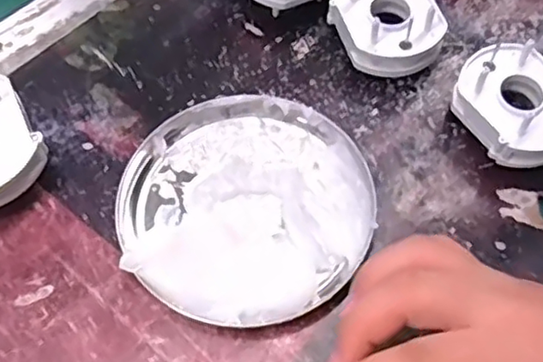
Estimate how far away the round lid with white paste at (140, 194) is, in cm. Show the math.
Opposite edges: (114, 211), (377, 211)
Physical size ≈ 13.5 cm
Size in pixels = 377 - 114 = 263 px
Focal length ≈ 620 px
Depth = focal length · physical size / size in pixels = 620 · 13.5 / 263 = 31.8 cm
